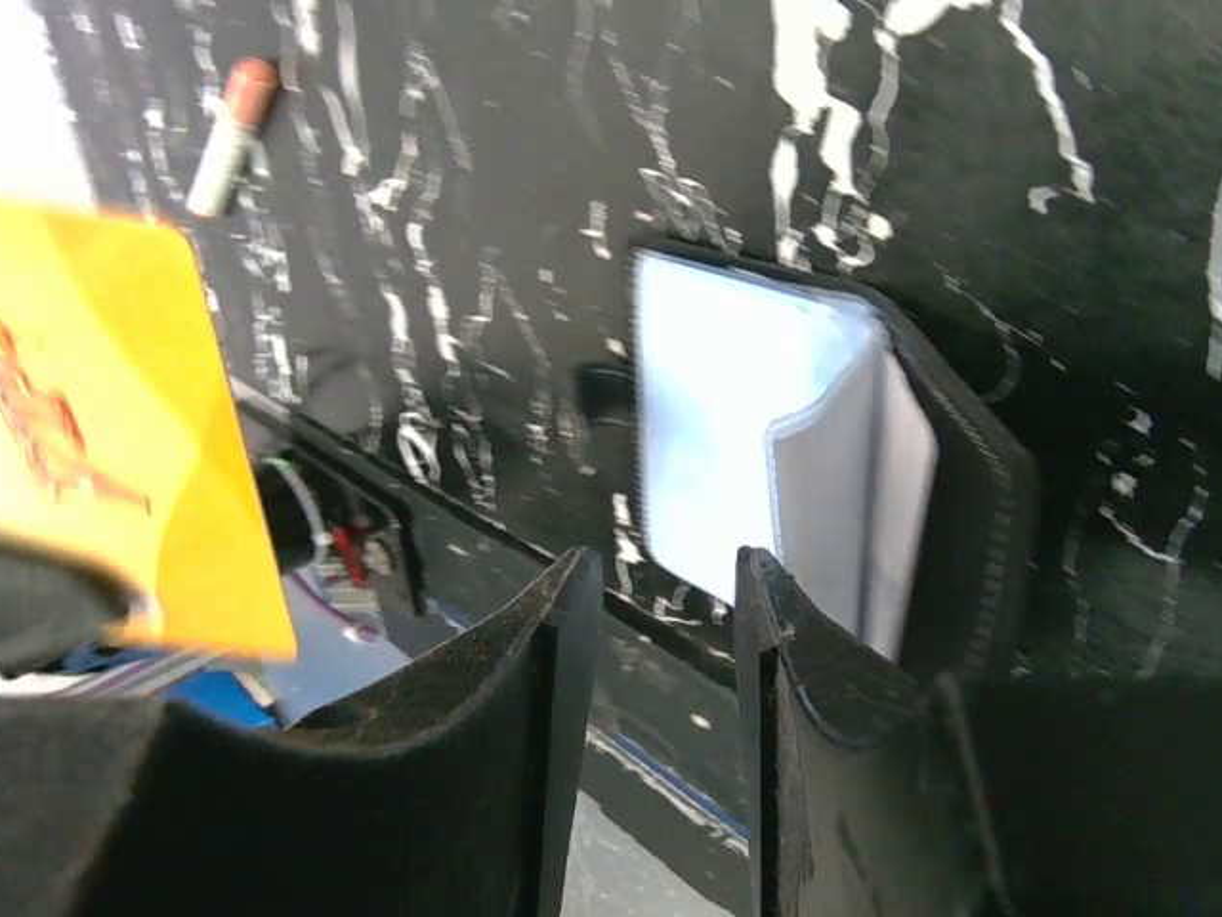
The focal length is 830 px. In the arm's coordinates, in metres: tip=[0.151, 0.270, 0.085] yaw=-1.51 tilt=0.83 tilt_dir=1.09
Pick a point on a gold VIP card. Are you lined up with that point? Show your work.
Gold VIP card: pixel (65, 425)
Going straight down, the gripper lands at: (837, 459)
Error right in the image ≈ -0.049 m
Error up in the image ≈ 0.036 m
Image right, in the arm's axes = (cos(yaw), sin(yaw)) = (cos(-1.51), sin(-1.51)) = (0.061, -0.998)
Image up, in the arm's axes = (-sin(yaw), cos(yaw)) = (0.998, 0.061)
Move = error right · image right + error up · image up = -0.049 · (0.061, -0.998) + 0.036 · (0.998, 0.061) = (0.033, 0.051) m
Goal = tip + move = (0.151, 0.270) + (0.033, 0.051) = (0.184, 0.321) m
Length of the move = √(0.033² + 0.051²) = 0.061 m
Lined up (within 0.02 m)? 0.061 ≥ 0.02, so no
